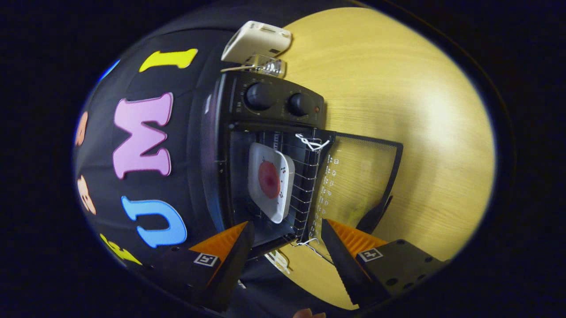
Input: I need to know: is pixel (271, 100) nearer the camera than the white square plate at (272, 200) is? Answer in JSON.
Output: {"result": true}
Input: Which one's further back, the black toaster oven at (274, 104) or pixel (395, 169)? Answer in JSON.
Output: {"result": "black toaster oven at (274, 104)"}
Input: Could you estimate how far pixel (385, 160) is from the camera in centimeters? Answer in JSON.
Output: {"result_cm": 18.0}
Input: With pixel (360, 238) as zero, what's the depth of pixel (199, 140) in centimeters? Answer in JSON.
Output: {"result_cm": 39.4}
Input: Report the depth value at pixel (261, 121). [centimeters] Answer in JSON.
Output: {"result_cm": 16.7}
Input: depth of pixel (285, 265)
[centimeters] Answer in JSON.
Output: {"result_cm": 43.7}
